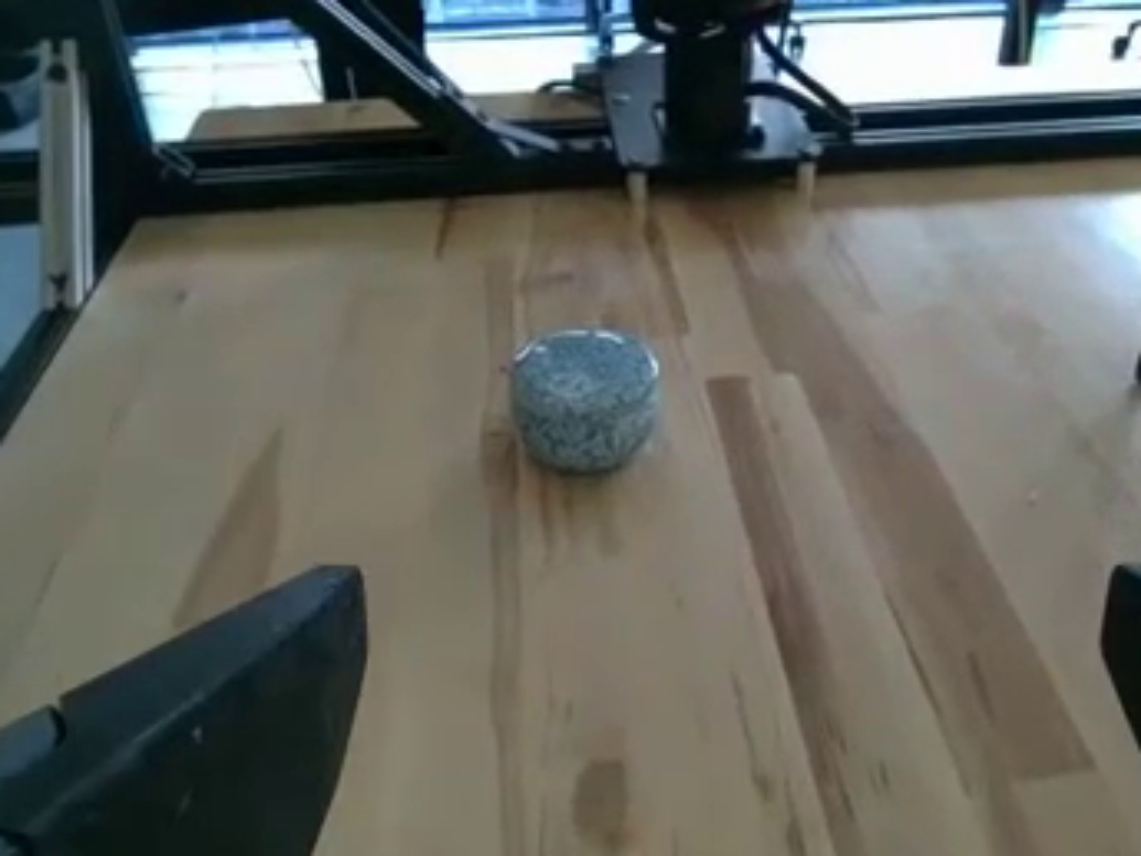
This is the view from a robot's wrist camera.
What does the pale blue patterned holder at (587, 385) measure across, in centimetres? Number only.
6.0
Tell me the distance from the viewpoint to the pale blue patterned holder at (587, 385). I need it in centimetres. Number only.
43.5
